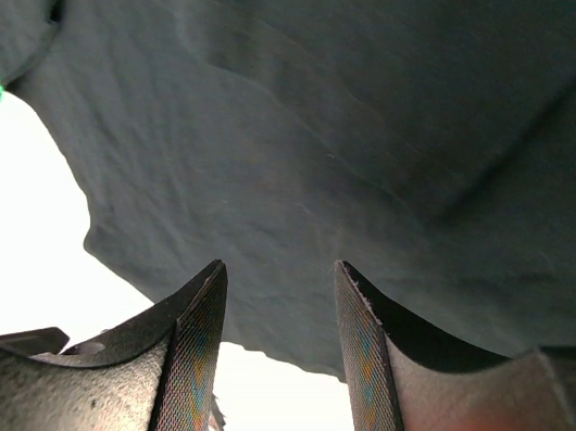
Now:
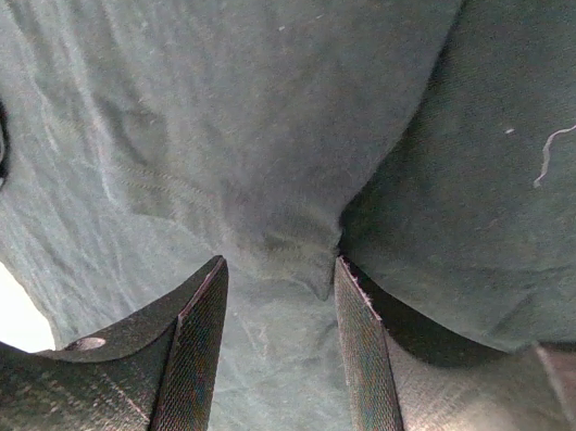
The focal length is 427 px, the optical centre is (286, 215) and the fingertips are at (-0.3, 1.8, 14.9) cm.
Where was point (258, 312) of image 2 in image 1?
[337, 210]
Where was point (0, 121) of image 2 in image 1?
out of view
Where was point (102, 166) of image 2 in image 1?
out of view
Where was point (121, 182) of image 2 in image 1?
[202, 20]
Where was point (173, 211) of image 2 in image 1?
[258, 68]
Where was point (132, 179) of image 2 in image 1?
[217, 18]
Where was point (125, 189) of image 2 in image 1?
[205, 30]
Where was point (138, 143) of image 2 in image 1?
out of view
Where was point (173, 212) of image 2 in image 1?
[257, 69]
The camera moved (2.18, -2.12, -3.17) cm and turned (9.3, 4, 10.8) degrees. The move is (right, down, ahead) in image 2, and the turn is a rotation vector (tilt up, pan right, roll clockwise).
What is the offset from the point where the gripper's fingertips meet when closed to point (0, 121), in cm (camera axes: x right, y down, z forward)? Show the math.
Same point in image 1: out of view, so can't triangulate
Depth ≈ 25.9 cm
Right of the camera ≈ -17.6 cm
Down from the camera ≈ -5.8 cm
Offset = (right, down, depth) − fingertips = (-17.6, -5.8, 25.9) − (-0.3, 1.8, 14.9) = (-17.3, -7.6, 11.0) cm
Between the fingers? no
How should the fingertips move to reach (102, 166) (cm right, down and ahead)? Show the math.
Same point in image 1: out of view, so can't triangulate
Depth ≈ 18.8 cm
Right of the camera = (x − centre x) × depth / focal length = (102 − 286) × 18.8 / 427 = -8.1 cm
Down from the camera = (y − centre y) × depth / focal length = (166 − 215) × 18.8 / 427 = -2.2 cm
Offset = (right, down, depth) − fingertips = (-8.1, -2.2, 18.8) − (-0.3, 1.8, 14.9) = (-7.8, -4.0, 3.9) cm
Between the fingers? no
